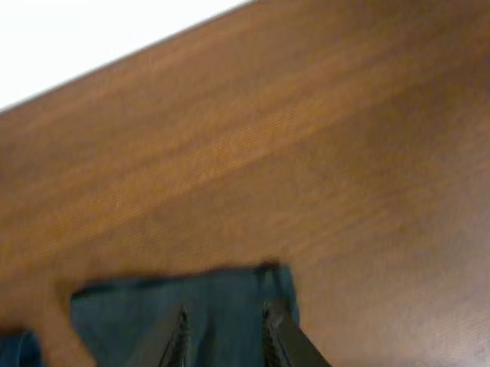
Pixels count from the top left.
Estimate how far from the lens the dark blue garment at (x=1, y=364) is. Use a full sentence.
The dark blue garment at (x=1, y=364) has a depth from the camera of 0.28 m.
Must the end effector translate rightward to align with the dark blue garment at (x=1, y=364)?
no
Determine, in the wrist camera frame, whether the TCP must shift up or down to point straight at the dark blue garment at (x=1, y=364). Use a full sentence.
To be aimed dead at the dark blue garment at (x=1, y=364), I should move in my camera view down.
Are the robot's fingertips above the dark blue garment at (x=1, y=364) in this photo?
Yes.
